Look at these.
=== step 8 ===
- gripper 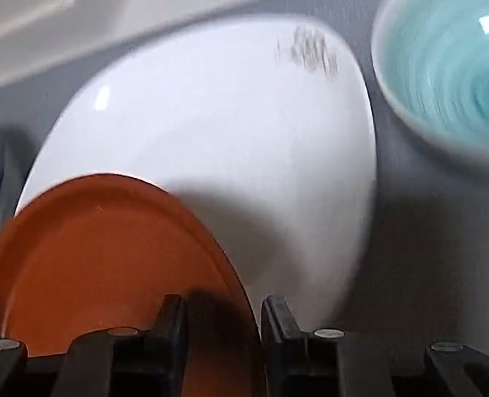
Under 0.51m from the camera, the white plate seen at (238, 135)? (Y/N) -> Y
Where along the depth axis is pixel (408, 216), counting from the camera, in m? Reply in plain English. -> From where the picture was taken, pixel (408, 216) is about 0.236m away.
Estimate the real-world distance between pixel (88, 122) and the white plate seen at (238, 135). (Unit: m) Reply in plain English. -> The direct distance between pixel (88, 122) and the white plate seen at (238, 135) works out to 0.103m.
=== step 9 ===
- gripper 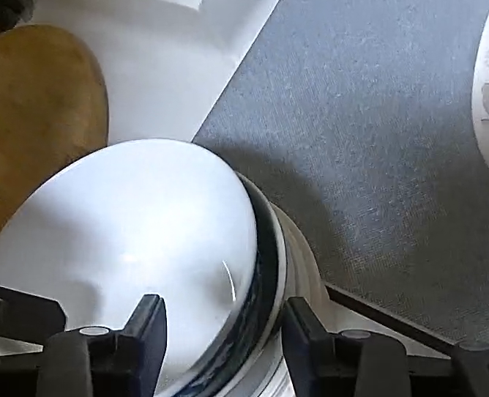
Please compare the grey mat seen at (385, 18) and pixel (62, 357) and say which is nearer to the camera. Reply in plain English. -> Of the grey mat seen at (385, 18) and pixel (62, 357), the one in front from the camera's view is pixel (62, 357).
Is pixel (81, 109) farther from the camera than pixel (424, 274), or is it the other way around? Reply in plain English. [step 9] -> Of the pair pixel (81, 109) and pixel (424, 274), the one farther out is pixel (81, 109).
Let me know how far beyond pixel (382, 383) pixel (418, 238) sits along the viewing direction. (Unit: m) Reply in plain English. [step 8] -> Measured from the camera, pixel (418, 238) sits behind pixel (382, 383) by 0.149m.
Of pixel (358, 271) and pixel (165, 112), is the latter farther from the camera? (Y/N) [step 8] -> Y
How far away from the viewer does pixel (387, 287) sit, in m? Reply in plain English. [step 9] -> The depth of pixel (387, 287) is 0.236m.
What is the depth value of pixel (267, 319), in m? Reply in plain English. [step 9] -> The depth at pixel (267, 319) is 0.146m.
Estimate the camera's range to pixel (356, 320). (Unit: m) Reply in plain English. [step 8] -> Relative to the camera, pixel (356, 320) sits at a depth of 0.226m.
